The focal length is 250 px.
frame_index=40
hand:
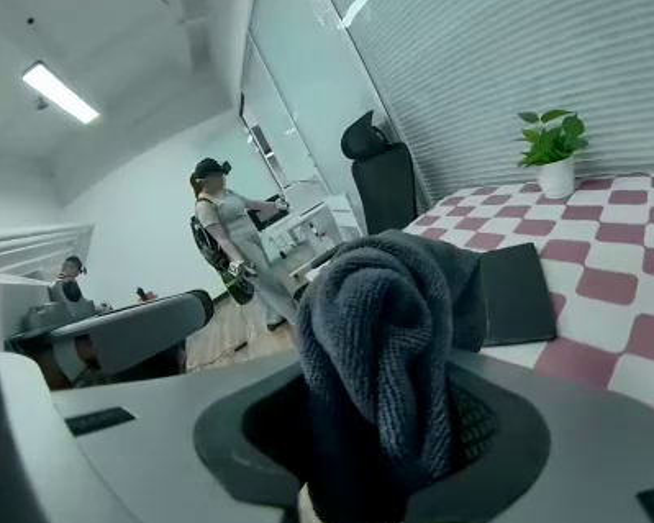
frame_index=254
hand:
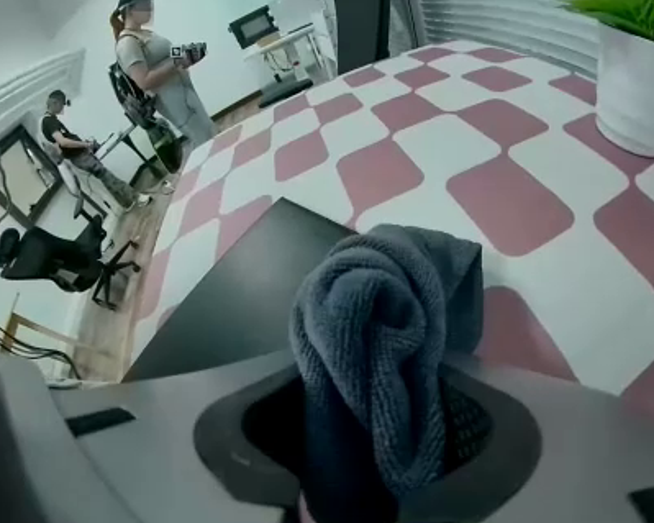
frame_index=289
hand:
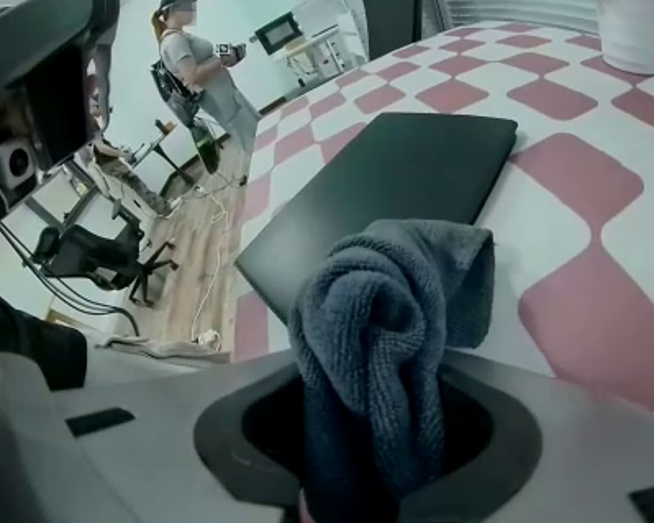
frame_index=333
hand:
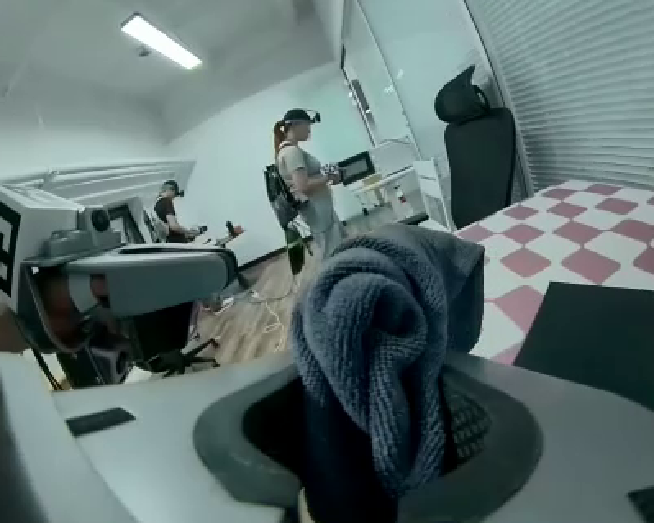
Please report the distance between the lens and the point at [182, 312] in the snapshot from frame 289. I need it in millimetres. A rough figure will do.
1631
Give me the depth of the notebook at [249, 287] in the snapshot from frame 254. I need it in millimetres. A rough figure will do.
172
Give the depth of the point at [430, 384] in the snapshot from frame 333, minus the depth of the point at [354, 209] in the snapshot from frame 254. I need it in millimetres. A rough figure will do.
-112
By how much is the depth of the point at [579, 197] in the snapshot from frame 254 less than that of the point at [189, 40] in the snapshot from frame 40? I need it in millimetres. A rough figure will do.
2193
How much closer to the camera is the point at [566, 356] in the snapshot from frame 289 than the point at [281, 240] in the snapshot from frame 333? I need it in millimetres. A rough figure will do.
4010
